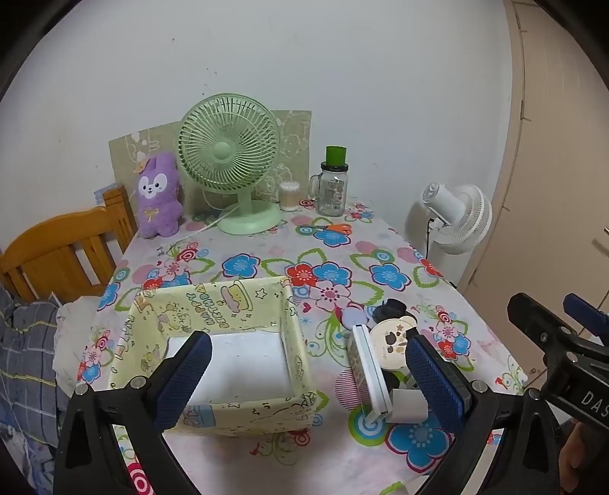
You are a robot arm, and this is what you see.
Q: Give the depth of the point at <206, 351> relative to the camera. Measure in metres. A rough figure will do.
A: About 0.10 m
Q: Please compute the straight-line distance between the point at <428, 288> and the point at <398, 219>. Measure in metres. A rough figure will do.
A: About 0.55 m
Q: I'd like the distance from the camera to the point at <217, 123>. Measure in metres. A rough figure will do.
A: About 0.35 m
